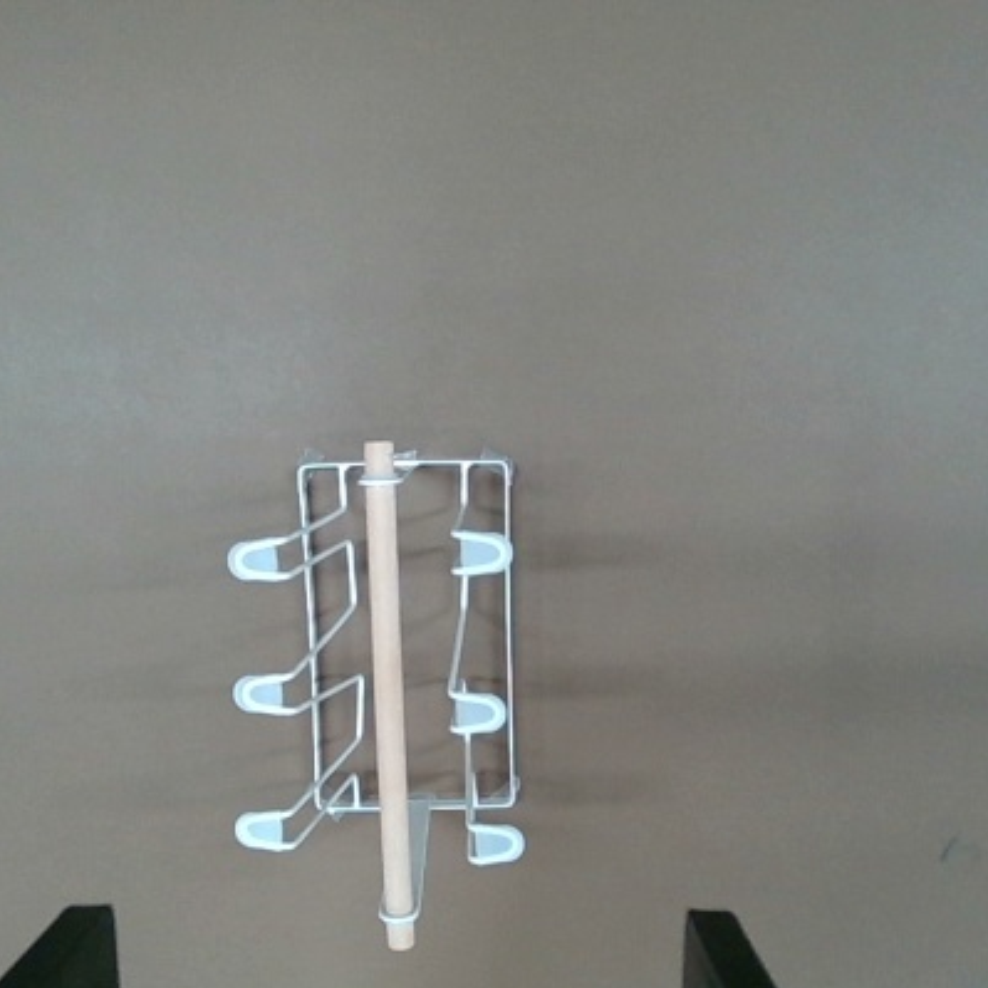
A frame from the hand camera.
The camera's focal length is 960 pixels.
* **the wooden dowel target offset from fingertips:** 2.7 cm to the left / 10.7 cm up / 28.2 cm forward
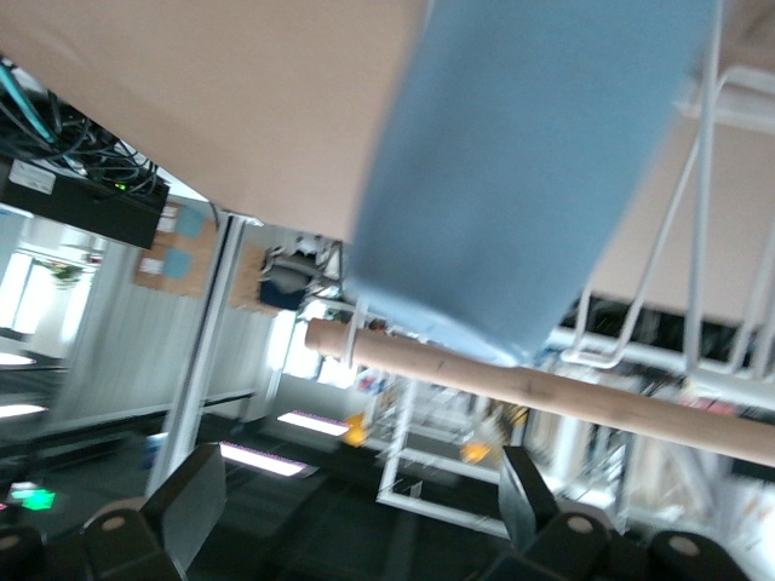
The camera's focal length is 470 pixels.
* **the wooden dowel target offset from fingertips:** 12.6 cm to the right / 1.5 cm up / 0.5 cm back
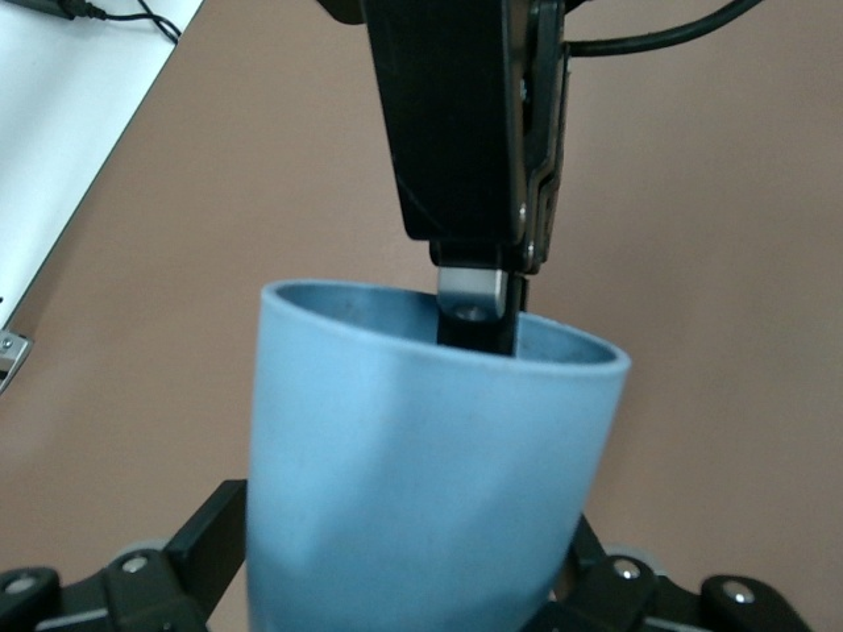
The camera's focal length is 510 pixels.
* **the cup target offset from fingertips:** 1.0 cm to the right / 3.9 cm up / 6.3 cm back
